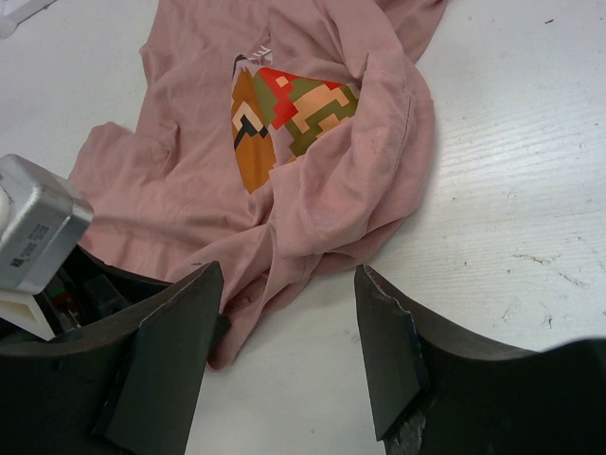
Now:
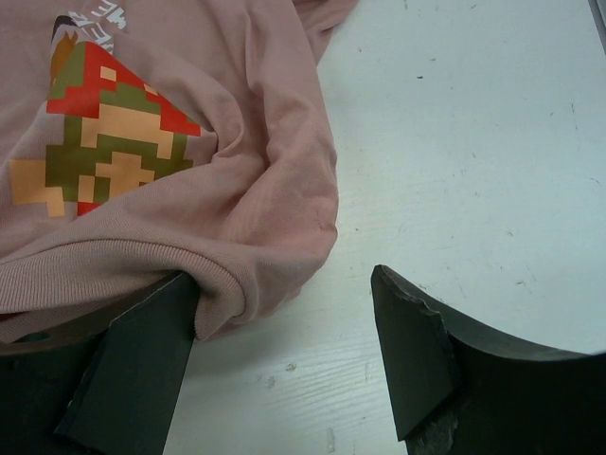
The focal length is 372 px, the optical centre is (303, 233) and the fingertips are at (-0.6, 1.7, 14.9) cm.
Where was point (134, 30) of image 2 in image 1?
[277, 51]
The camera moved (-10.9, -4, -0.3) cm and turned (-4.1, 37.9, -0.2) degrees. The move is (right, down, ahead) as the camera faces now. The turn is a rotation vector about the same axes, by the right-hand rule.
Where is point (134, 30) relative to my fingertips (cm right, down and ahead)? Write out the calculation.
Same point in image 1: (277, 51)
Lens distortion: small
Without the rotation = (277, 51) rotated by (4.1, -37.9, 0.2) degrees = (-40, -57)
Parallax in x = -40 - 134 = -174 px
Pixels from centre = -40 - 303 = -343 px
Depth = (focal length * move right - pixels from centre * move ahead) / parallax = (372 * (-10.9) - (-343) * (-0.3)) / (-174) = (-4054.8 - 102.9) / (-174) = -4157.7 / (-174) = 23.9 cm
Right of the camera ~ -11.0 cm
Down from the camera ~ -13.2 cm
Offset = (right, down, depth) - fingertips = (-11.0, -13.2, 23.9) - (-0.6, 1.7, 14.9) = (-10.4, -14.9, 9.0) cm
Between the fingers? no
